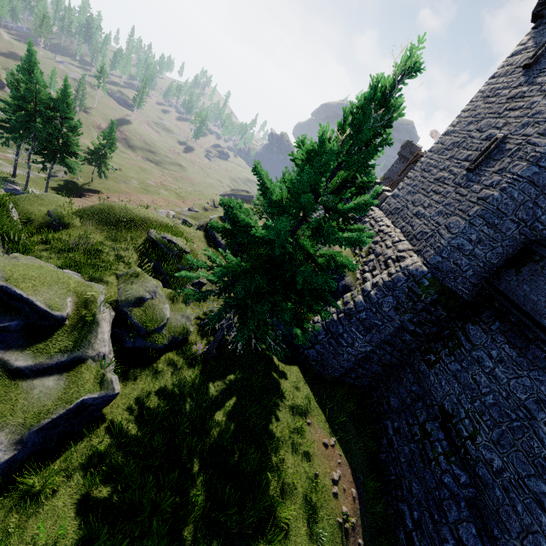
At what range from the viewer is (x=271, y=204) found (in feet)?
27.6

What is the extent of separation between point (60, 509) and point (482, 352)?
16.3m

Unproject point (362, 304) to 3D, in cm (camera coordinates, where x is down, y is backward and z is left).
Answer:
(168, -1437, -469)

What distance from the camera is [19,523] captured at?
617cm

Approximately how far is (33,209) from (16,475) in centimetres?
1410

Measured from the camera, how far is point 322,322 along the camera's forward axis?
1535cm

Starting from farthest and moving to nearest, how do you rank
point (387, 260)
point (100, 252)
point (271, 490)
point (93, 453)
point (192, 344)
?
1. point (387, 260)
2. point (100, 252)
3. point (192, 344)
4. point (271, 490)
5. point (93, 453)

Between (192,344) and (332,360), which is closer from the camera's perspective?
(192,344)

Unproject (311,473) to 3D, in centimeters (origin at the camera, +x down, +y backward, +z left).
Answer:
(745, -1017, -145)

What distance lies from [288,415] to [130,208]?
1506 centimetres

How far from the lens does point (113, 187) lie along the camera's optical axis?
4597 centimetres

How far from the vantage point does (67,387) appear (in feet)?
25.5

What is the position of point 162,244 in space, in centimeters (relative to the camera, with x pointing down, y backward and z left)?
(-166, -1584, 641)

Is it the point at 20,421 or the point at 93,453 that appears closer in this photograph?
the point at 20,421

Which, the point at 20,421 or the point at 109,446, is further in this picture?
the point at 109,446

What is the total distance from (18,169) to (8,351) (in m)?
48.0

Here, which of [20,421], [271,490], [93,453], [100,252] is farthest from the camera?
[100,252]

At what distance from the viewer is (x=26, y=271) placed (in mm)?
8656

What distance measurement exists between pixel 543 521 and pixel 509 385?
4353mm

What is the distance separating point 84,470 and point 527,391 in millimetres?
15542

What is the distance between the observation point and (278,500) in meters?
8.55

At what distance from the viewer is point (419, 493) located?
1166 cm

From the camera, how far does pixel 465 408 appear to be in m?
12.4
